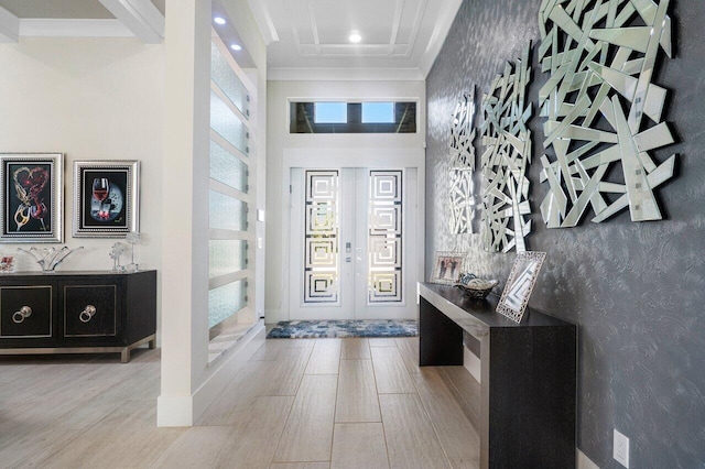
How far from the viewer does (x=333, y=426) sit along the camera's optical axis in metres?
2.20

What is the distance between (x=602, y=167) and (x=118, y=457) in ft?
8.45

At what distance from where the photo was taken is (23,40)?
3840 mm

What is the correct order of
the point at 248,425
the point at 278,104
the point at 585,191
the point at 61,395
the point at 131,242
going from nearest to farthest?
the point at 585,191, the point at 248,425, the point at 61,395, the point at 131,242, the point at 278,104

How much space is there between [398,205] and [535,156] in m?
3.17

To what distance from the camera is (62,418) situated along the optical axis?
231cm

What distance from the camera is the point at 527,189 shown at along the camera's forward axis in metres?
2.10

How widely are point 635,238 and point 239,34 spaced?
3326mm

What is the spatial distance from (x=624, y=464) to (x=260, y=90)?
14.0 ft

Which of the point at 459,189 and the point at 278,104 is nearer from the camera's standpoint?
the point at 459,189

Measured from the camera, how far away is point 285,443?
2006 millimetres

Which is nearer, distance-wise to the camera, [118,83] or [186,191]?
[186,191]

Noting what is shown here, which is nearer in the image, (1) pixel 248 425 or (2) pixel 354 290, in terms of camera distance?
(1) pixel 248 425

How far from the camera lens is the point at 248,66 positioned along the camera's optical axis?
3.93 m

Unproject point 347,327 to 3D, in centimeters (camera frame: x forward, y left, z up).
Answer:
(465, 6, -115)

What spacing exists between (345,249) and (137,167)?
263 centimetres

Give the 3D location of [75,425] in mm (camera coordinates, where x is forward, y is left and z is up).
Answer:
(2221, 1637, -1129)

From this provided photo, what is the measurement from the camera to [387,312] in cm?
513

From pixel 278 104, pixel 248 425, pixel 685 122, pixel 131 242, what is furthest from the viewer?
pixel 278 104

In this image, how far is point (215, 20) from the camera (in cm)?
306

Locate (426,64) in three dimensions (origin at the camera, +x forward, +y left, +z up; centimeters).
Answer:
(471, -93, 213)

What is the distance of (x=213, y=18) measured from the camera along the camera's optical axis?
3041 mm

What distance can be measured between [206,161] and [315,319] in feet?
10.1
